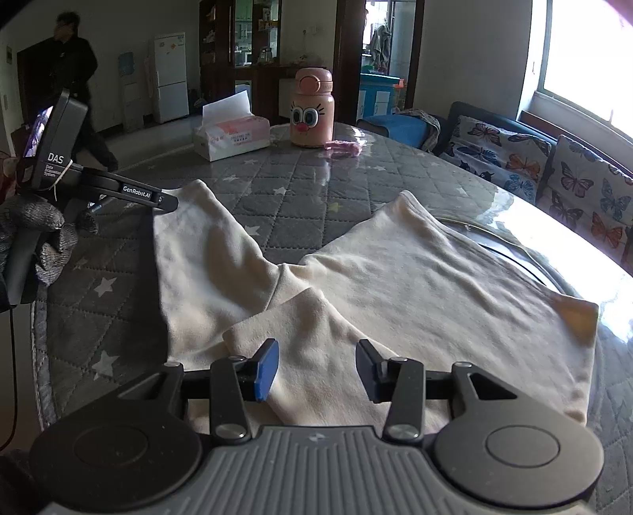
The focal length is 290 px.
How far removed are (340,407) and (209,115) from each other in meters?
0.473

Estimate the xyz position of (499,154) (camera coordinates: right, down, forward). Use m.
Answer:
(1.020, -0.671, 1.306)

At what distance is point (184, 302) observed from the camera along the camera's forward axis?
206 mm

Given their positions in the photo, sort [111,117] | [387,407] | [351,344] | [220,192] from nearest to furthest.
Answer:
[387,407] < [351,344] < [220,192] < [111,117]

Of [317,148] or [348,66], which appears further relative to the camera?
[348,66]

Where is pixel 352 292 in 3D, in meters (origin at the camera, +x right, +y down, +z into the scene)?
(0.029, 0.014, 0.238)

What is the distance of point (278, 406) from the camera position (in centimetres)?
15.5

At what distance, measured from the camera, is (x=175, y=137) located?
10.172 ft

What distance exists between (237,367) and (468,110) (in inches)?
78.52

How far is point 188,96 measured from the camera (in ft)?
12.239

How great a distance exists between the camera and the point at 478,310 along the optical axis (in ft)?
0.746

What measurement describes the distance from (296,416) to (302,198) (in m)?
0.267

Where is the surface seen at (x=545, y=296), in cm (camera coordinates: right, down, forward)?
(24.5, 2.2, 24.4)

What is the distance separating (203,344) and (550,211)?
1697 mm

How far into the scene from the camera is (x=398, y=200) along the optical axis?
0.323 metres

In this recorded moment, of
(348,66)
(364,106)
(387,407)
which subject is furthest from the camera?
(364,106)

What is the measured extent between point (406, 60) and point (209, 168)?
421.4cm

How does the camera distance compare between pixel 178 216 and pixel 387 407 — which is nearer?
pixel 387 407

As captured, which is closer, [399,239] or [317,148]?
[399,239]

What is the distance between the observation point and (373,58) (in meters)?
3.110

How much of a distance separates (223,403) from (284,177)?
379mm

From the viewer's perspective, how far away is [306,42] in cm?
223.7

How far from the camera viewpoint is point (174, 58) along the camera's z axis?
3142 mm
